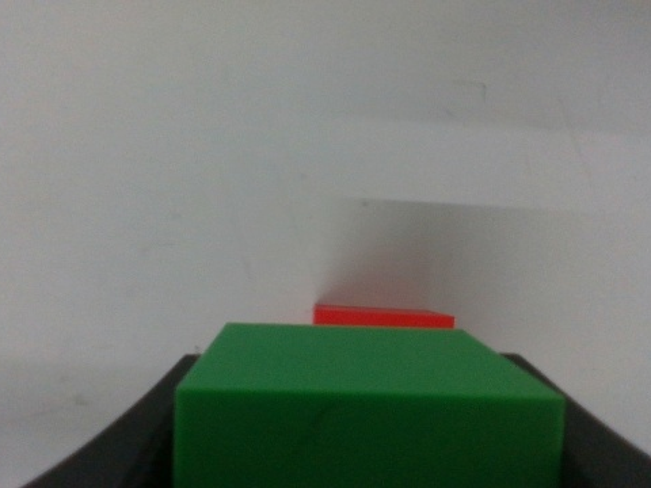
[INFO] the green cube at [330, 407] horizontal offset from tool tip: left by 0.4 centimetres
